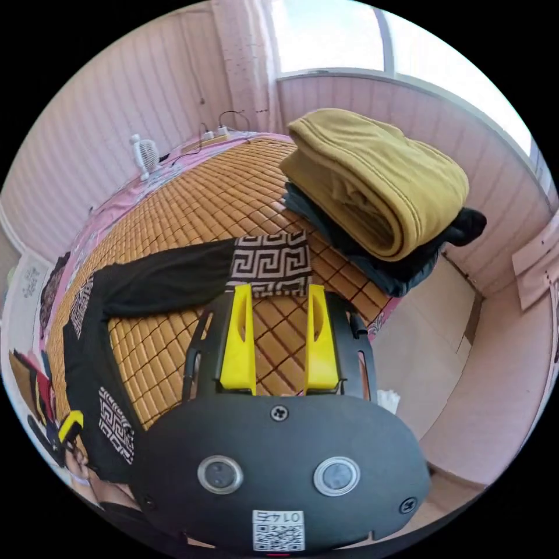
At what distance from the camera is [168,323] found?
232mm

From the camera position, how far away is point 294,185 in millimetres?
255

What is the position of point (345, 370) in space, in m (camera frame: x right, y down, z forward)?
(0.029, 0.036, 0.061)

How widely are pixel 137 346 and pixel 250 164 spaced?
0.581 meters

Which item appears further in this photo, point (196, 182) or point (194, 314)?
point (196, 182)

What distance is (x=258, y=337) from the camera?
0.205 m

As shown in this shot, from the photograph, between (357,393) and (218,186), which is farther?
(218,186)

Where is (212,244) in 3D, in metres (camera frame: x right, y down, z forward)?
(-0.123, -0.077, 0.288)

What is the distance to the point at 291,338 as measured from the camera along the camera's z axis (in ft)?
0.650

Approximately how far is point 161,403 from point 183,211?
0.439 meters

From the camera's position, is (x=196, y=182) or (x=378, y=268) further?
(x=196, y=182)

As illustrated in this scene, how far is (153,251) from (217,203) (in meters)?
0.197

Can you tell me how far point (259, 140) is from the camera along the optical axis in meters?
0.586

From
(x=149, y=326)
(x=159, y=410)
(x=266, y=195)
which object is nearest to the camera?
(x=159, y=410)

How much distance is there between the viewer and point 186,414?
0.040 m

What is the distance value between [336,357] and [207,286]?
0.231 meters

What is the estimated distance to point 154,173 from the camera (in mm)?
688

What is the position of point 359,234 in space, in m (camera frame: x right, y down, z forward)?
(0.085, -0.053, 0.154)

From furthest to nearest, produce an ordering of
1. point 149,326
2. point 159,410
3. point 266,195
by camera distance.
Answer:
point 266,195 → point 149,326 → point 159,410

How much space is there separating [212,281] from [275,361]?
15.5 centimetres

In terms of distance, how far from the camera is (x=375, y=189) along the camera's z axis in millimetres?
101

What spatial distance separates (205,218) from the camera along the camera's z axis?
1.106 ft

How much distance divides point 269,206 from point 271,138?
570 millimetres
